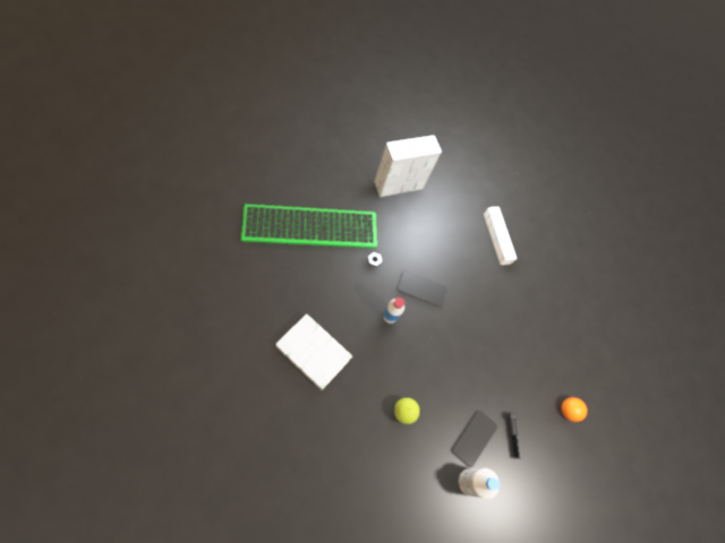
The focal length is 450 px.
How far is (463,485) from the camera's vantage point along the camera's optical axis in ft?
4.02

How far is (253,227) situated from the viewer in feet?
4.74

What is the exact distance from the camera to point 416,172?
151.4 centimetres

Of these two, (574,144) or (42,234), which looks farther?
(574,144)

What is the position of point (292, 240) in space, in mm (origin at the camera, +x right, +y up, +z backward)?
(-224, 100, -1455)

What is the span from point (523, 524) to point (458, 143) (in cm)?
129.6

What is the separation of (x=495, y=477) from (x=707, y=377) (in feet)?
2.97

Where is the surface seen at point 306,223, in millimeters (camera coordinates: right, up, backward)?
(-184, 158, -1484)

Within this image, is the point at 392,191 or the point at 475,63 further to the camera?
the point at 475,63

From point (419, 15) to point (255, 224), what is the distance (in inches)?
50.40

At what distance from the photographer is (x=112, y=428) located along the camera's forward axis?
1173 mm

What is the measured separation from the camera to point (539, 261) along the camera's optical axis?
1594mm

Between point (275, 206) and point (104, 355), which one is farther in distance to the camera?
point (275, 206)

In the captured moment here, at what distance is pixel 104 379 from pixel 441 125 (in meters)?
1.43

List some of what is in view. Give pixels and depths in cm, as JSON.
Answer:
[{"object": "box", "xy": [500, 235], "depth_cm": 155.8}, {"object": "keyboard", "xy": [308, 226], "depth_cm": 148.0}, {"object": "phone", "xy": [475, 438], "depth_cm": 130.6}]

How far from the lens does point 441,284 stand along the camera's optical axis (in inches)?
58.53

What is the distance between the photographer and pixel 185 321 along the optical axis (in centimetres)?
131.1

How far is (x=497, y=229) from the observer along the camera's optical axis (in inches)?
61.72
